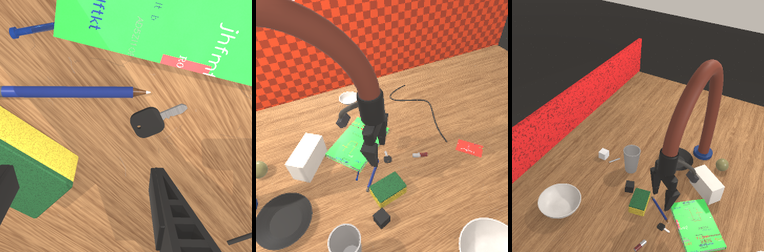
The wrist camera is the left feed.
Judging from the image, how far is the sponge seen at 17,148 from the spot at pixel 197,169?
Answer: Roughly 175 millimeters
Let me know the depth of the bolt seen at 30,30.
Answer: Roughly 158 millimeters
Nearer to camera: the key seen at 152,119, or the spot at pixel 197,169?
Answer: The key seen at 152,119
Between the pen seen at 63,92 and the spot at pixel 246,141, what's closest to the camera?
Answer: The pen seen at 63,92
How far from the camera would you say the sponge seen at 17,148 is?
Answer: Roughly 179 millimeters
I want to know how far the bolt seen at 30,30 is from the key seen at 152,119.
Answer: Roughly 119 millimeters
